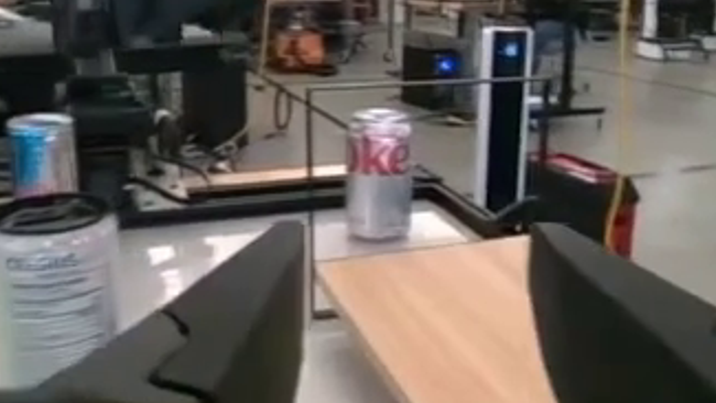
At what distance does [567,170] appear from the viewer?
255.4cm

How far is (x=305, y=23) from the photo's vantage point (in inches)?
196.61

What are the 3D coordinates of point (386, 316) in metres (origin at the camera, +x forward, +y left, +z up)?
(0.475, -0.019, -0.073)

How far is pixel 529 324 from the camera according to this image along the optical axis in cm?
46.0

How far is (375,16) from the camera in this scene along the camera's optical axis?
509.3 cm

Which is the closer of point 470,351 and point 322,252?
point 470,351

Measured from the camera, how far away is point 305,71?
198.43 inches

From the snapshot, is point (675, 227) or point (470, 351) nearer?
point (470, 351)

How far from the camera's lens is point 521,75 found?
7.548 ft

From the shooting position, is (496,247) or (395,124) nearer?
(496,247)

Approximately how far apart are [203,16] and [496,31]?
180.4 cm

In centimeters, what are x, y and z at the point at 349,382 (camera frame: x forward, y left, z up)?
(48.8, 0.6, -11.8)

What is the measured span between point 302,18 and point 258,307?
201.91 inches

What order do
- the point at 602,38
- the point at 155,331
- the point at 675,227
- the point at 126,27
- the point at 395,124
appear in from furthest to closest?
1. the point at 602,38
2. the point at 675,227
3. the point at 395,124
4. the point at 126,27
5. the point at 155,331

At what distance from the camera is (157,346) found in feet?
0.224

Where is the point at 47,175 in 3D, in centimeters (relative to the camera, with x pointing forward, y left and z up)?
(59.3, 25.8, 2.2)

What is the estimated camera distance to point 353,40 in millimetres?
5040

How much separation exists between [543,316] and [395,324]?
1.203ft

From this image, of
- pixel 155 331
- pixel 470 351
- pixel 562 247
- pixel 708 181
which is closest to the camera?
pixel 155 331

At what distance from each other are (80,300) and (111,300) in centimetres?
1.9

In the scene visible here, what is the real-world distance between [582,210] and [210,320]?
251.4 cm

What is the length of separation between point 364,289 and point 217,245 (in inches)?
9.41

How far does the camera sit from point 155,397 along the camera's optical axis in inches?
2.33
